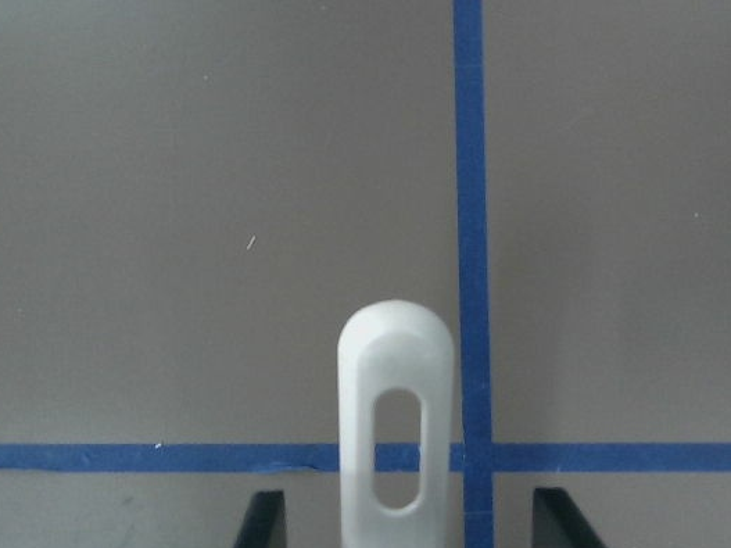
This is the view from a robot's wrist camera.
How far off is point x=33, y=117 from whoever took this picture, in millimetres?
Looks like 227 mm.

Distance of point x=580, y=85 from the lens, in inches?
Its depth is about 8.7 in.

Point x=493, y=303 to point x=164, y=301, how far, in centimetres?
Roughly 11.3 cm.

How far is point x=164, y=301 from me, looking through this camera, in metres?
Its depth is about 0.222 m.

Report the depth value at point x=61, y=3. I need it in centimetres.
About 22.8 cm.

